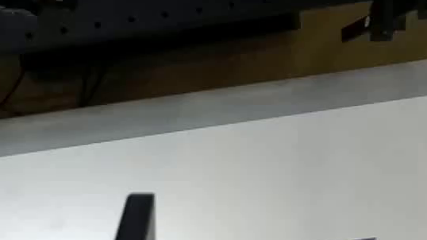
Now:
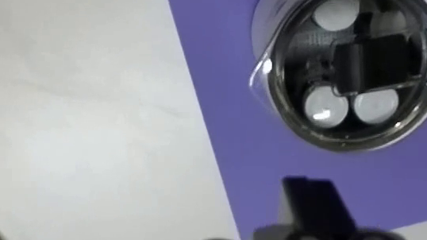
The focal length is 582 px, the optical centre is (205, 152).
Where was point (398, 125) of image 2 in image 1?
out of view
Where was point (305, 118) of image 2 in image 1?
out of view
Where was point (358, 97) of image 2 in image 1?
out of view
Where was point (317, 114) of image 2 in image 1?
out of view
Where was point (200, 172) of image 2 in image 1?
out of view
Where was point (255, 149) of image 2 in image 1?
out of view
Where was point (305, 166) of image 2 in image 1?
out of view
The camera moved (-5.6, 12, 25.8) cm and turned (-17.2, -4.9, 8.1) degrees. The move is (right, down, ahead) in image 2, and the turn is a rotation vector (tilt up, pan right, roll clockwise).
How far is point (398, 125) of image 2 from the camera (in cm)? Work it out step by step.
Match in image 1: out of view, so can't triangulate
Depth ≈ 28.1 cm
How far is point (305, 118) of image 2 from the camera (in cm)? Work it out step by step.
Match in image 1: out of view, so can't triangulate
Depth ≈ 28.4 cm
